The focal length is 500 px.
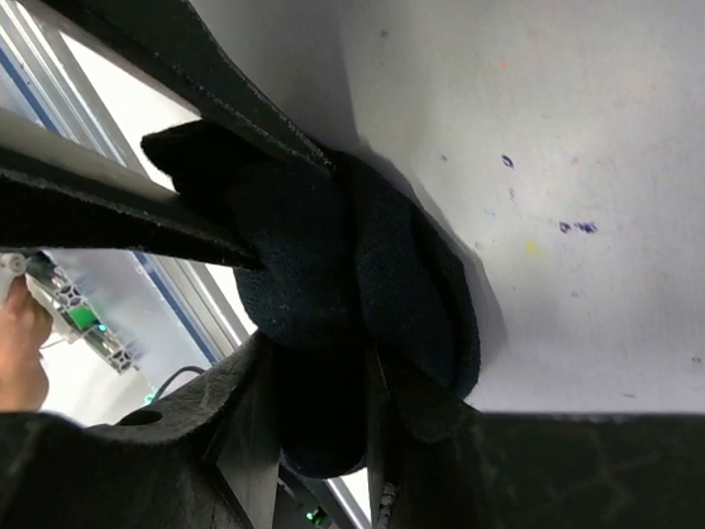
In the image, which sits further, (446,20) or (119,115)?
(119,115)

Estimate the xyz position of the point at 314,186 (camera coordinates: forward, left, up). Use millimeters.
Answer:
(102, 8, 16)

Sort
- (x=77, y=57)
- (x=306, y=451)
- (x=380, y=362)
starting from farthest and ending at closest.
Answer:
1. (x=77, y=57)
2. (x=306, y=451)
3. (x=380, y=362)

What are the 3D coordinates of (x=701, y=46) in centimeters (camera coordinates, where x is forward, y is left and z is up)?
(5.8, -4.1, 2.5)

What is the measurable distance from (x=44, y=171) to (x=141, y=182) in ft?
0.067

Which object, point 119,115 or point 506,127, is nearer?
point 506,127

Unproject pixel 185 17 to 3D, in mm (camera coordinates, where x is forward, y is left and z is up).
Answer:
(69, 23, 35)

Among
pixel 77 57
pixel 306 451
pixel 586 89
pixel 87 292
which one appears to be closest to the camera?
pixel 586 89

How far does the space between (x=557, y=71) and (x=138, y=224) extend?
0.220 ft

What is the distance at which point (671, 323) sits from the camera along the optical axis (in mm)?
82

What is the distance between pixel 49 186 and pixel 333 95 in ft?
0.194

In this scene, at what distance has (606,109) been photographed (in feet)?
0.227

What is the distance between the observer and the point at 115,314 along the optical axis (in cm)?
54.7

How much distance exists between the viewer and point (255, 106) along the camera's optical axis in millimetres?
84

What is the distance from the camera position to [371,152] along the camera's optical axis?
10.7 cm

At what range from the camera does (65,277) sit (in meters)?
0.665

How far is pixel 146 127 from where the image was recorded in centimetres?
18.2

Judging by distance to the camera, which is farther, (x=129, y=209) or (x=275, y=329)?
(x=275, y=329)

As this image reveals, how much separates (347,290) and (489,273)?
0.030 metres

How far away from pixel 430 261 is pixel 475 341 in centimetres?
2.3

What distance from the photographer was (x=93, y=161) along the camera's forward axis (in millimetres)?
75

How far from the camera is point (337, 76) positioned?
100 mm

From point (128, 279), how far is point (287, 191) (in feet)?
1.012
